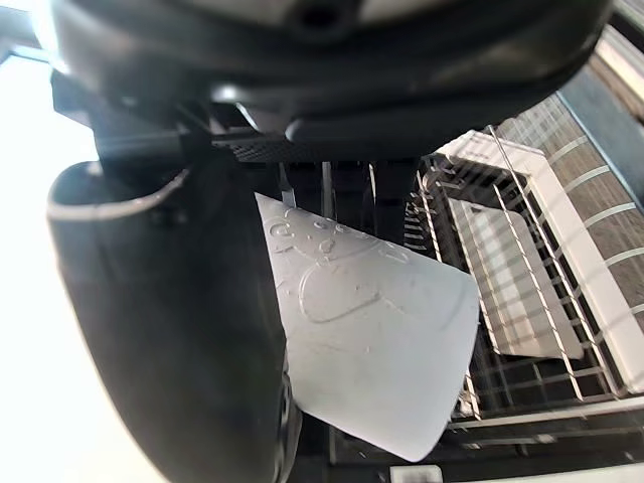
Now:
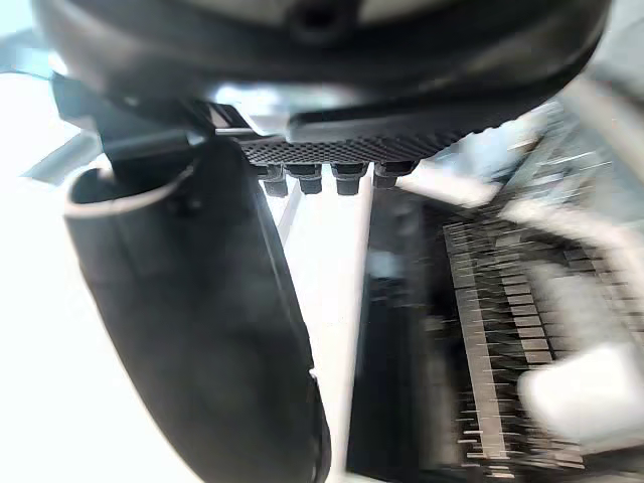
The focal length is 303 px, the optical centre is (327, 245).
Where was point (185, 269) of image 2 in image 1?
on the gripper
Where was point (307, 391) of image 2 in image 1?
on the gripper
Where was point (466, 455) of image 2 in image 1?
hidden
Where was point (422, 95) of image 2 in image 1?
on the gripper
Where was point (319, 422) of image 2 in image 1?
on the gripper
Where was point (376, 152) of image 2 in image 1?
on the gripper
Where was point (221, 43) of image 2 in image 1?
on the gripper
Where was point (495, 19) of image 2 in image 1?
on the gripper
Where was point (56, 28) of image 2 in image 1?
on the gripper
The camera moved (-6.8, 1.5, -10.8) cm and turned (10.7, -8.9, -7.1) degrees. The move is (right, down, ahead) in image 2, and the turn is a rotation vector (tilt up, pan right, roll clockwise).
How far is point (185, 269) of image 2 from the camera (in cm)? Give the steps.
Same point in image 1: it moves with the camera, so can't triangulate
Estimated depth ≈ 5.5 cm
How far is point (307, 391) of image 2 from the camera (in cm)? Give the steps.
Same point in image 1: it moves with the camera, so can't triangulate
Estimated depth ≈ 7.6 cm
